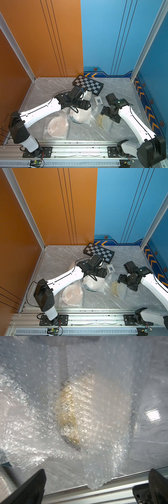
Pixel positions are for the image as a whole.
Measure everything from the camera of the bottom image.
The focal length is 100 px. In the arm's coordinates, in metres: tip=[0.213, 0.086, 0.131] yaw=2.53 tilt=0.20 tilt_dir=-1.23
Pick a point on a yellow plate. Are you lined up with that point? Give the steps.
Yellow plate: at (68, 414)
Where the gripper would land: (108, 420)
Error right in the image ~ -0.068 m
Error up in the image ~ 0.018 m
Image right, in the arm's axes = (cos(yaw), sin(yaw)) = (cos(2.53), sin(2.53)) = (-0.819, 0.574)
Image up, in the arm's axes = (-sin(yaw), cos(yaw)) = (-0.574, -0.819)
Move = error right * image right + error up * image up = -0.068 * (-0.819, 0.574) + 0.018 * (-0.574, -0.819) = (0.045, -0.054) m
Goal = tip + move = (0.213, 0.086) + (0.045, -0.054) = (0.258, 0.032) m
Distance to move = sqrt(0.045**2 + (-0.054)**2) = 0.070 m
Lined up (within 0.02 m)? 0.070 >= 0.02, so no
